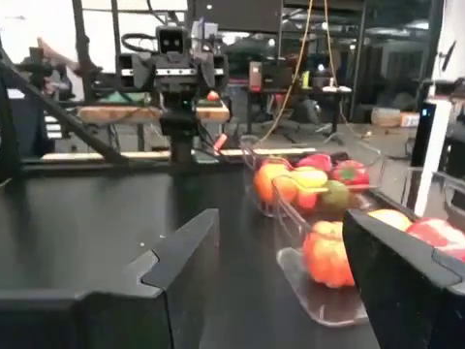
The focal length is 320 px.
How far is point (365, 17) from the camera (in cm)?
457.9
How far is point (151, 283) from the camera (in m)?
0.060
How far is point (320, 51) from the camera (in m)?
4.607
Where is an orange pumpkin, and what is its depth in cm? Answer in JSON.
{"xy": [324, 251], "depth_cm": 35.0}
